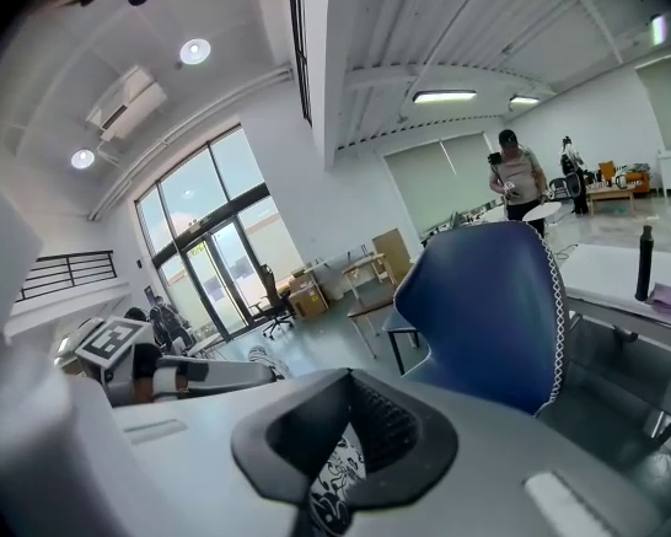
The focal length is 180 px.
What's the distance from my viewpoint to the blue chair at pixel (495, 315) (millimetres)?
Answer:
around 260mm
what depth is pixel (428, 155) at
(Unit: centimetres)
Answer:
around 352.3cm
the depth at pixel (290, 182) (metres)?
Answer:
around 3.435m
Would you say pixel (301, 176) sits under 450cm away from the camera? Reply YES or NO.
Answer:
YES
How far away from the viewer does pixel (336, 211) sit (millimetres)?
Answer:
around 3509mm
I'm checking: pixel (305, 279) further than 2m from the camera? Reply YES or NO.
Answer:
YES
